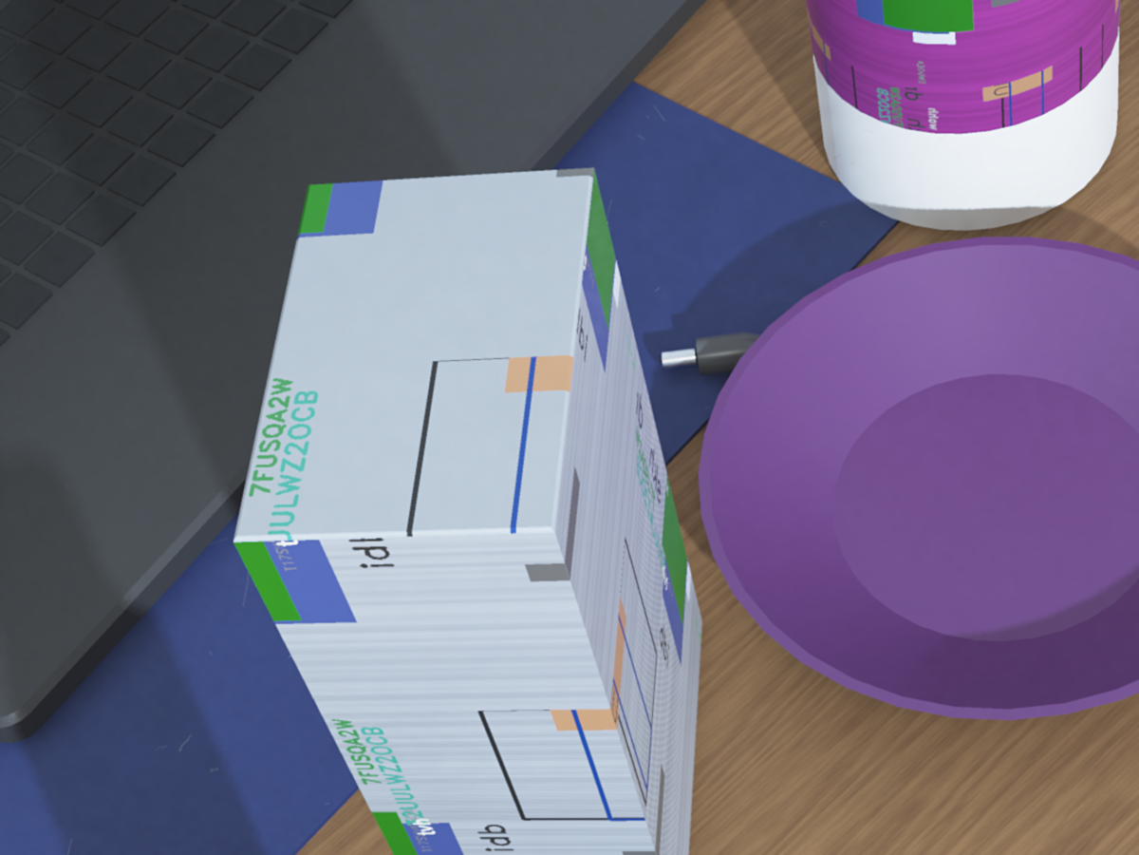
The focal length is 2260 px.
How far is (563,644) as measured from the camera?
437mm

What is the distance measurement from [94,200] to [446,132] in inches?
4.48

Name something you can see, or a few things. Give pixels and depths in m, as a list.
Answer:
- plate (942, 479): 0.606 m
- plug (710, 353): 0.637 m

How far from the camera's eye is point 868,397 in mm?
624

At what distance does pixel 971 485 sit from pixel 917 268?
0.218 feet

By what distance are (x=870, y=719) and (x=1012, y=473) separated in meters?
0.081

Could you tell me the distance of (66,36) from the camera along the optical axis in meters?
0.767

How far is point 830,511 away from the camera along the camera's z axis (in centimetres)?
60.6

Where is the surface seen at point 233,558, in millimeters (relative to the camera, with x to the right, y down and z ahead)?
(-94, 37, 635)

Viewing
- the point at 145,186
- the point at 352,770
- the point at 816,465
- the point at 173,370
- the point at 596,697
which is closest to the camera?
the point at 596,697

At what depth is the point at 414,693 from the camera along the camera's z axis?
0.457m

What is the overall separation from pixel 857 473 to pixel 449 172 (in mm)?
169

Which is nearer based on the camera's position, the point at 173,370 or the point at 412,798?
the point at 412,798

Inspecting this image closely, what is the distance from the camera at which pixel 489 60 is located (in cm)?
72.4

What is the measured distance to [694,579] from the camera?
606 millimetres

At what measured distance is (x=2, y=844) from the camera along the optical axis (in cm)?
59.1

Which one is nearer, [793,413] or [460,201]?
[460,201]

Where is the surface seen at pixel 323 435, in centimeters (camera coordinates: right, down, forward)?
(-4.7, 0.2, 42.9)
